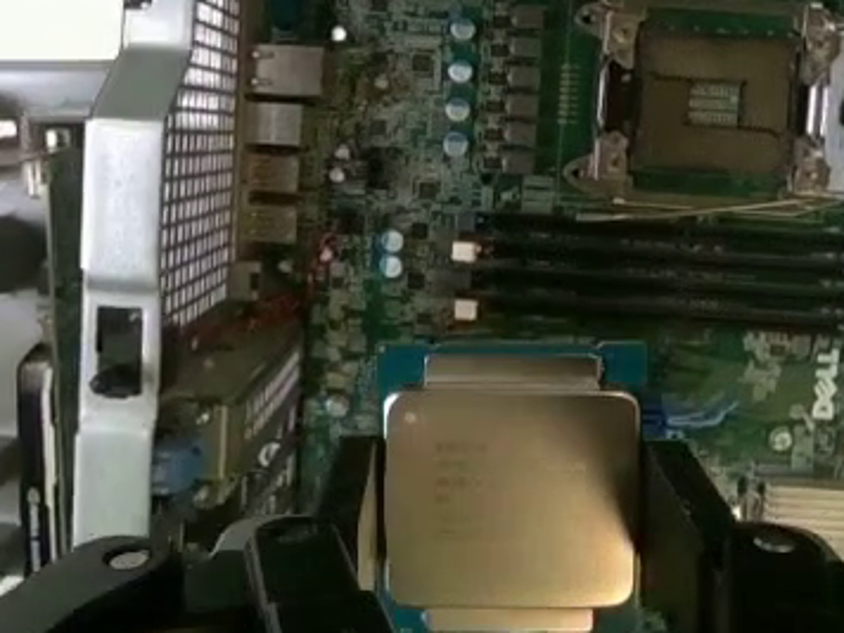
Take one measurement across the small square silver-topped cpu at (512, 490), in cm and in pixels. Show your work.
Physical size: about 3.3 cm
Edges: (512, 389), (512, 608)
Size in pixels = 608 - 389 = 219 px
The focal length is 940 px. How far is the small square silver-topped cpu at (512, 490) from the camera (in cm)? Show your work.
Depth = focal length * physical size / size in pixels = 940 * 3.3 / 219 = 14.2 cm
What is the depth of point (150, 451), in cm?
20.1
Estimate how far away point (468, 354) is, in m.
0.149
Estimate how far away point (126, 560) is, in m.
0.096
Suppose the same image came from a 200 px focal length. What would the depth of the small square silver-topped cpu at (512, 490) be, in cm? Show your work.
Depth = focal length * physical size / size in pixels = 200 * 3.3 / 219 = 3.0 cm
